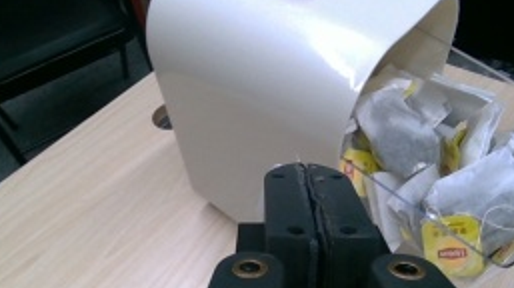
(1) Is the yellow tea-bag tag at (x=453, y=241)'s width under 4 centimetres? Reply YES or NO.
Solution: YES
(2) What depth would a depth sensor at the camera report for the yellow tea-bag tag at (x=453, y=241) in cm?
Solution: about 22.5 centimetres
